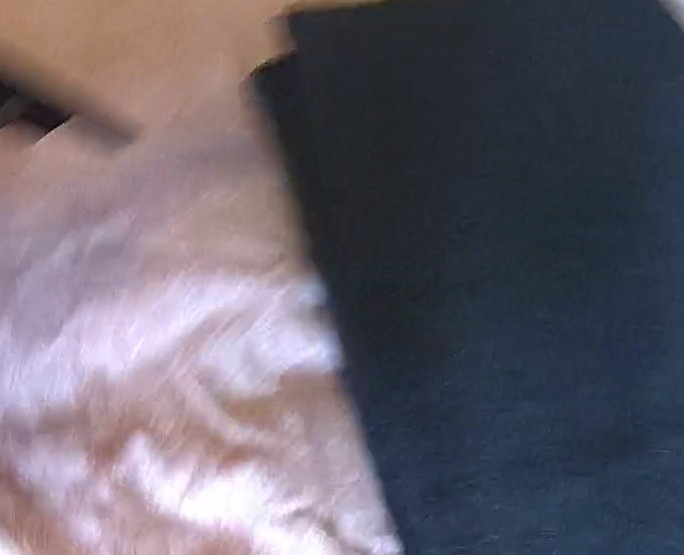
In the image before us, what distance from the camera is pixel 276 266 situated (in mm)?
270

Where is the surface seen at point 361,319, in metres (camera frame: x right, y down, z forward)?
(0.006, 0.014, 0.255)

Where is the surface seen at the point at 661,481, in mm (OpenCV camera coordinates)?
(101, 64, 217)

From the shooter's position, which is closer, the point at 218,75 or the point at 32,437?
the point at 32,437

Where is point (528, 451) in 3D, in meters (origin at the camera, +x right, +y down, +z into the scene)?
(0.058, 0.054, 0.226)

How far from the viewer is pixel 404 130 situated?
287mm

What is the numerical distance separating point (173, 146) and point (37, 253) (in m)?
0.070

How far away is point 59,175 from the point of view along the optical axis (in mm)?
283

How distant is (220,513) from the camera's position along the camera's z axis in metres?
0.224

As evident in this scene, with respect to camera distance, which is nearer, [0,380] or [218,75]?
[0,380]

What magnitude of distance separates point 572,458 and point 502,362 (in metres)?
0.039

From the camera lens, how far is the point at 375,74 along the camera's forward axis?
302 millimetres

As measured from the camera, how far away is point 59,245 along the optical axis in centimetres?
26.5

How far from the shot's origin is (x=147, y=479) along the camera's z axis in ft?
0.744

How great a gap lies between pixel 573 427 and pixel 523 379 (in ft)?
0.073

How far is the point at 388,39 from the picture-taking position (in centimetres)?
31.1

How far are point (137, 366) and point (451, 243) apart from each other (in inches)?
4.58

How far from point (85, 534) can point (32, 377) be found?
0.057m

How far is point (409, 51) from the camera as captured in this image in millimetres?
307

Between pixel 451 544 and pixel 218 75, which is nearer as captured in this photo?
pixel 451 544

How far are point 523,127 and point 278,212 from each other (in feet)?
0.324
